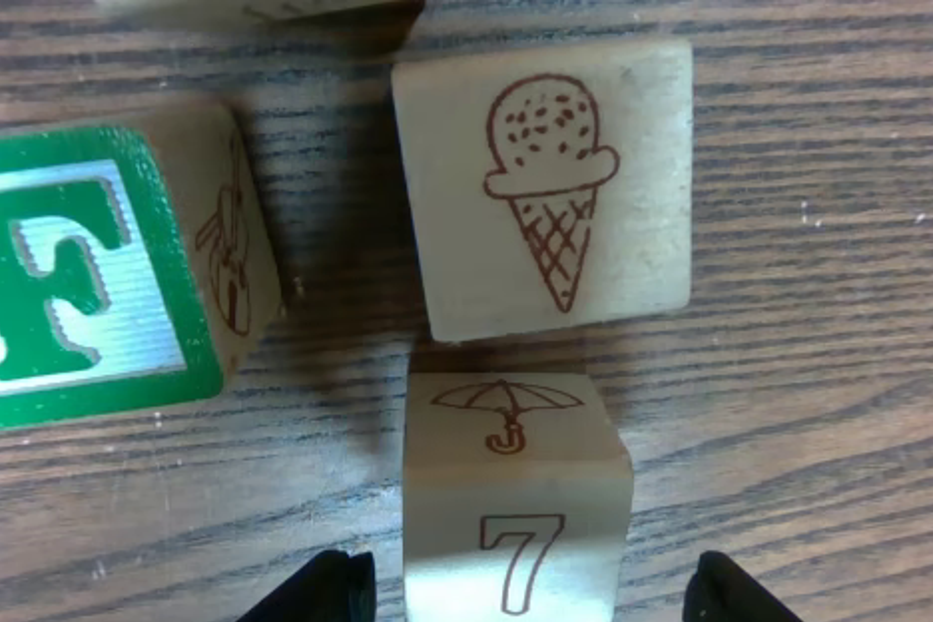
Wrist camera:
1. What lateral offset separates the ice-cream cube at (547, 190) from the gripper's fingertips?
0.5 cm to the right.
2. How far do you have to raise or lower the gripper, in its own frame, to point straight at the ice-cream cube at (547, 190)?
5.8 cm up.
